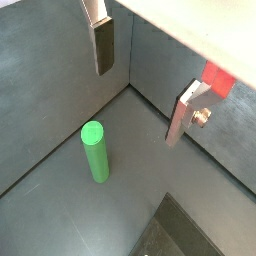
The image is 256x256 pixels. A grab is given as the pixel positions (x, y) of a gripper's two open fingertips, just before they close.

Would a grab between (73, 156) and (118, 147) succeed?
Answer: Yes

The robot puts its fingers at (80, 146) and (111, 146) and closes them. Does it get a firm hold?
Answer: Yes

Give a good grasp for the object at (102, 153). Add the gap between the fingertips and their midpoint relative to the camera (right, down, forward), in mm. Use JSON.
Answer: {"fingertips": [[78, 154], [111, 141]], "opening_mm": 54, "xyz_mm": [-46, 22, 248]}

